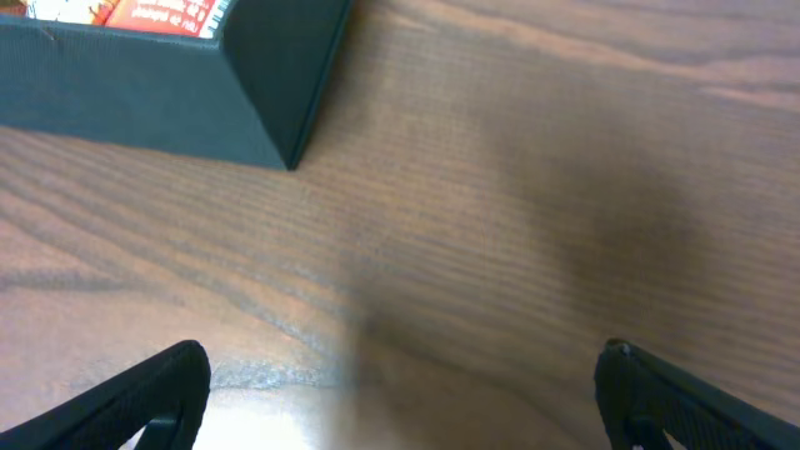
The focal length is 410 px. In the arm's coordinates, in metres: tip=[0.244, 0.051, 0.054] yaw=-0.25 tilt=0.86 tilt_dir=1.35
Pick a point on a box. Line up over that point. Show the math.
Box: pixel (213, 98)
Going straight down, the gripper lands at: (403, 386)
Offset right in the image ≈ -0.068 m
Offset up in the image ≈ 0.096 m
Image right, in the arm's axes = (cos(yaw), sin(yaw)) = (cos(-0.25), sin(-0.25)) = (0.969, -0.247)
Image up, in the arm's axes = (-sin(yaw), cos(yaw)) = (0.247, 0.969)
Move = offset right · image right + offset up · image up = -0.068 · (0.969, -0.247) + 0.096 · (0.247, 0.969) = (-0.042, 0.110) m
New position = tip + move = (0.244, 0.051) + (-0.042, 0.110) = (0.202, 0.161) m
Distance to move = √((-0.042)² + 0.110²) = 0.118 m
Lined up already (within 0.02 m)? 0.118 ≥ 0.02, so no
